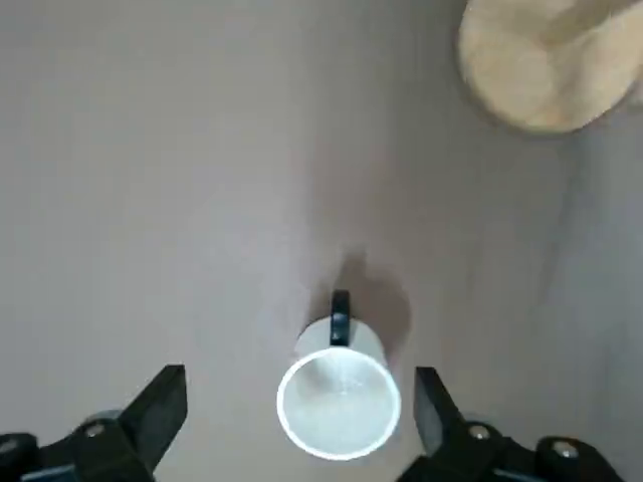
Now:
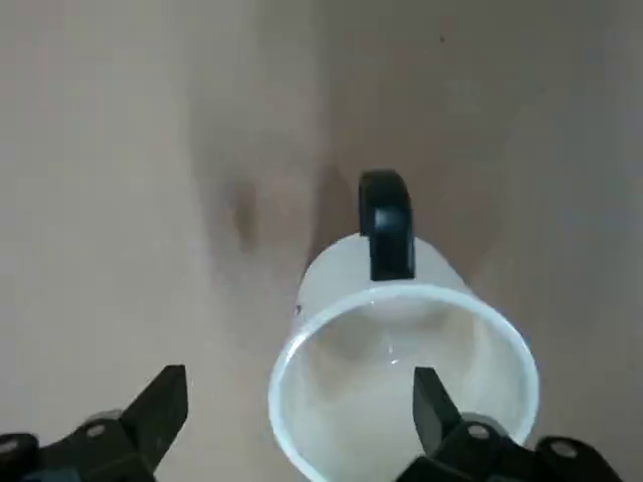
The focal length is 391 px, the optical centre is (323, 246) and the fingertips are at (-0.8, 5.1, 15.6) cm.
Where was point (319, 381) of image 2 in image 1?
[304, 392]
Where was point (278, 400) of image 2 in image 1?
[282, 401]
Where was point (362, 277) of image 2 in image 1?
[325, 342]
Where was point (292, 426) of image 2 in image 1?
[289, 416]
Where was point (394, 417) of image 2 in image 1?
[343, 416]
